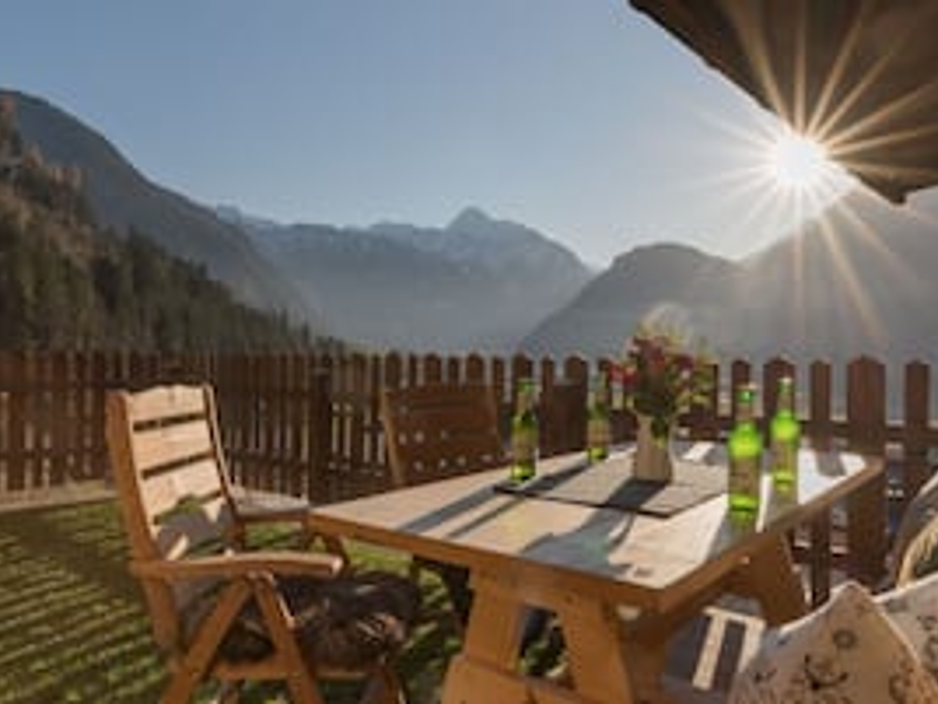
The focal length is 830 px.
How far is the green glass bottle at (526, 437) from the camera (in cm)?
257.6
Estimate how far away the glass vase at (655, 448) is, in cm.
253.7
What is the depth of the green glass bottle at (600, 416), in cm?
298.5
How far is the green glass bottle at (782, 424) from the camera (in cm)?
236.5
